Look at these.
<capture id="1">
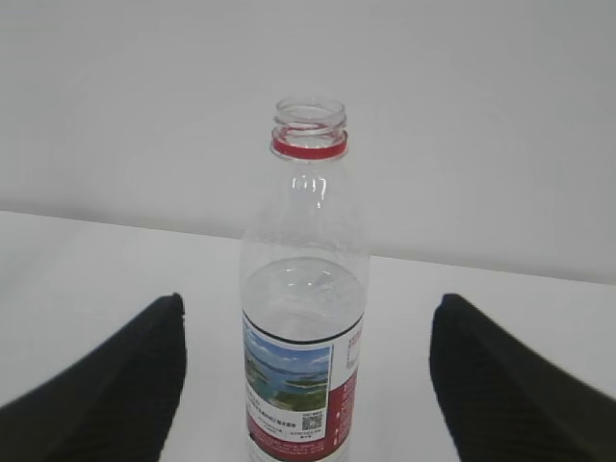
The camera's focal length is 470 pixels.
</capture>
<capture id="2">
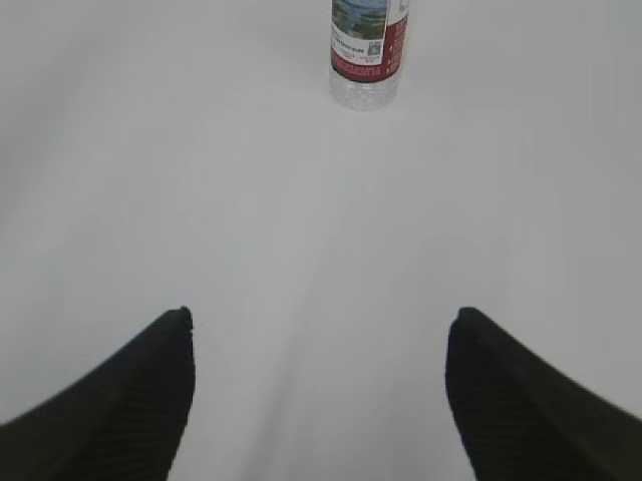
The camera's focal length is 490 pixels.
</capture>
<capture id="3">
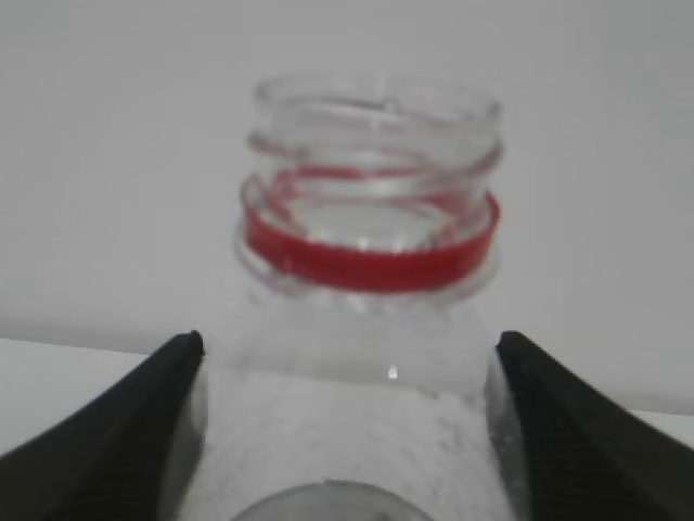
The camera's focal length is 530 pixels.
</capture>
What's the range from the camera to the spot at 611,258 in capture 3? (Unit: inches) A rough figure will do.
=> 13 inches
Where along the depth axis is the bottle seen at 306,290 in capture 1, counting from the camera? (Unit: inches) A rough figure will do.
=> 8 inches
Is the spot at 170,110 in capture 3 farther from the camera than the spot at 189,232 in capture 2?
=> No
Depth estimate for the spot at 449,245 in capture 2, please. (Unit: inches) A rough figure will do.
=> 15 inches
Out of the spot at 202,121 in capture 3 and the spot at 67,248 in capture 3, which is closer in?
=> The spot at 202,121 in capture 3
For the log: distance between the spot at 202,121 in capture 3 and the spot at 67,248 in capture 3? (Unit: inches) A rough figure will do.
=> 5 inches
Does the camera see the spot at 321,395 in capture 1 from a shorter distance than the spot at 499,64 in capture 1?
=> Yes
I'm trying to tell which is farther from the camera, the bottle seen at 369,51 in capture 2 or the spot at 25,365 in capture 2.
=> The bottle seen at 369,51 in capture 2
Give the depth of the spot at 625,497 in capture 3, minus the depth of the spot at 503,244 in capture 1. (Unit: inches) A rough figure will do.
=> -17 inches
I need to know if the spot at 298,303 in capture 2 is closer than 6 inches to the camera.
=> No
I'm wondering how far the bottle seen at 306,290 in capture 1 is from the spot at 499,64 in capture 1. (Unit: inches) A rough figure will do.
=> 12 inches
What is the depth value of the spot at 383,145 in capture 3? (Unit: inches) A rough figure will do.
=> 12 inches
